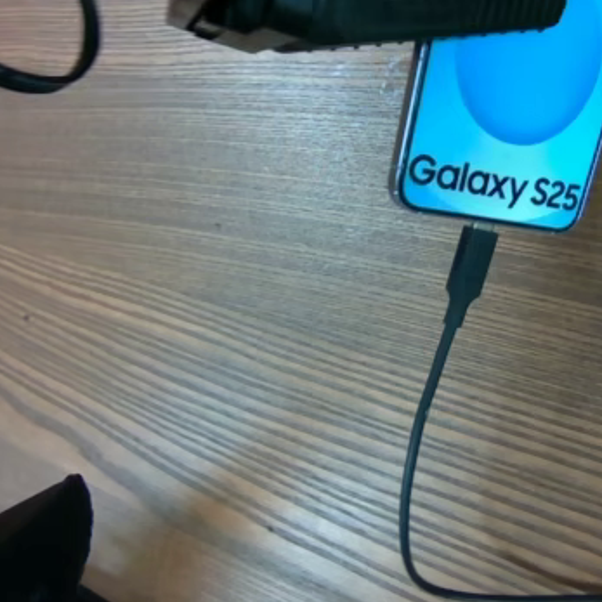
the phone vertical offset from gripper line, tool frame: 6 cm up
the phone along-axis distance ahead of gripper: 9 cm
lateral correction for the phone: right
